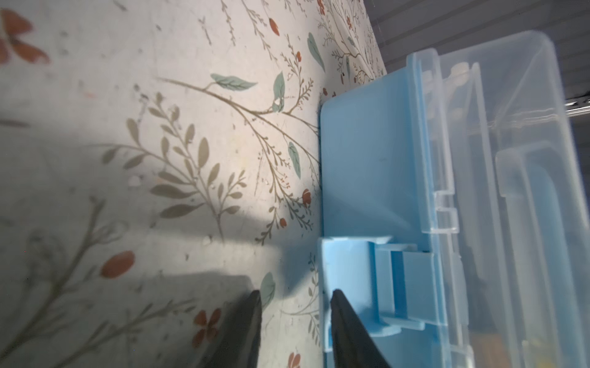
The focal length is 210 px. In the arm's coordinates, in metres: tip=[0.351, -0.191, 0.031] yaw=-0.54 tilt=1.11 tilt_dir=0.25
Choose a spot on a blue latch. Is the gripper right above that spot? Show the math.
Blue latch: at (348, 270)
Going straight down, the gripper lands at: (264, 297)
Error right in the picture: about 0.026 m
Error up in the picture: about 0.011 m
Picture right, in the arm's axes = (cos(yaw), sin(yaw)) = (cos(-0.54), sin(-0.54)) = (0.858, -0.514)
Picture up, in the arm's axes = (-sin(yaw), cos(yaw)) = (0.514, 0.858)
Move = error right * picture right + error up * picture up = 0.026 * (0.858, -0.514) + 0.011 * (0.514, 0.858) = (0.028, -0.004) m
Target = tip + move = (0.351, -0.191) + (0.028, -0.004) = (0.379, -0.195) m
Length of the move = sqrt(0.028^2 + (-0.004)^2) = 0.028 m
Lined up (within 0.02 m)? 0.028 >= 0.02, so no
